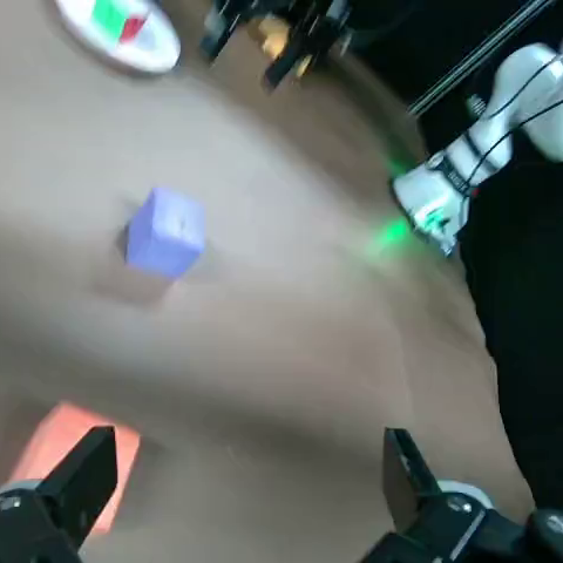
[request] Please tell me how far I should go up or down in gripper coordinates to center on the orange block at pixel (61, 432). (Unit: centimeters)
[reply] 6.3cm down.
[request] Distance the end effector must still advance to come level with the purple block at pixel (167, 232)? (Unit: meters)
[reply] Approx. 0.301m.
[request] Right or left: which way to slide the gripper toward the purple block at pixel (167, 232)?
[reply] Left.
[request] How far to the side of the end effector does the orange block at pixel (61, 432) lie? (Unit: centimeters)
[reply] 13.6cm left.
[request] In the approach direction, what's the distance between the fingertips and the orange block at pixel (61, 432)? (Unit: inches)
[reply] Approx. 5.3in.
